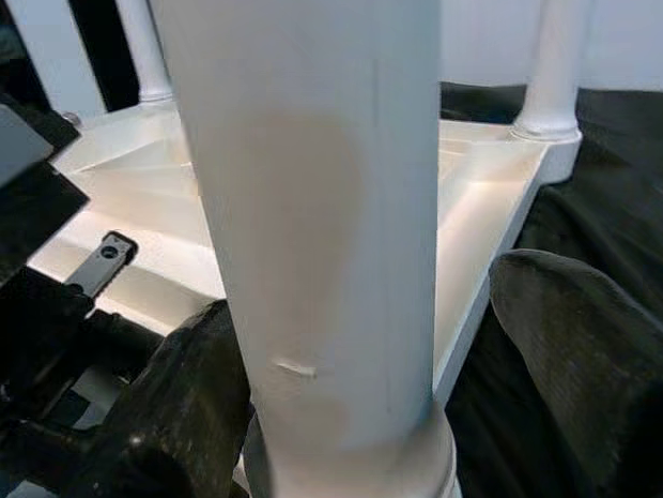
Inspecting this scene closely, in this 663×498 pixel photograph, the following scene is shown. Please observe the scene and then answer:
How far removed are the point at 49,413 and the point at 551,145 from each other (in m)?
0.344

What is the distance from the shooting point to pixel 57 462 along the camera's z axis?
0.376 feet

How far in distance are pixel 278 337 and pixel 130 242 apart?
0.378 feet

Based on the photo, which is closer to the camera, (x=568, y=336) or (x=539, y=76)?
(x=568, y=336)

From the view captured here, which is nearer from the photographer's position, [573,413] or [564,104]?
[573,413]

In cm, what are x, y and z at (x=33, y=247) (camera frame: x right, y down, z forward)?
(-6.5, 0.0, 9.5)

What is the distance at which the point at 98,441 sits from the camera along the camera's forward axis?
61mm

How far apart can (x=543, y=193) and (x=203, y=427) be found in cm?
33.9

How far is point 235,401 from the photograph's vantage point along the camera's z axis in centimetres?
7.0

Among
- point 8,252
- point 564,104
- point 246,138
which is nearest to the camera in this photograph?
point 246,138

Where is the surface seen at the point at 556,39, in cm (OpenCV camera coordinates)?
(16.3, -15.2, 30.7)

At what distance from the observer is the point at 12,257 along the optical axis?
0.302ft

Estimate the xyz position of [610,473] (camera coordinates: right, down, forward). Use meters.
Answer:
(0.040, 0.032, 0.062)

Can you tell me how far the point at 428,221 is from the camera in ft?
0.197

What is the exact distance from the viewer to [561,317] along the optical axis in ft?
0.238

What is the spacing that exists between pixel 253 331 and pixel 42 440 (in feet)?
0.296

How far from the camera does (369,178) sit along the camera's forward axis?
0.052m

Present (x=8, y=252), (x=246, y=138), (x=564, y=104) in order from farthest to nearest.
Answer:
(x=564, y=104) → (x=8, y=252) → (x=246, y=138)

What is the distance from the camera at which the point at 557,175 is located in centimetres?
33.3

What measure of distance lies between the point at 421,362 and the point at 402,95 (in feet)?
0.132

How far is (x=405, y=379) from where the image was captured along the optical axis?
2.60 inches

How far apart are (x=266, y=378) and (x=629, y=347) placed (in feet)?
0.174

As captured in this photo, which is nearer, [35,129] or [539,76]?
[35,129]
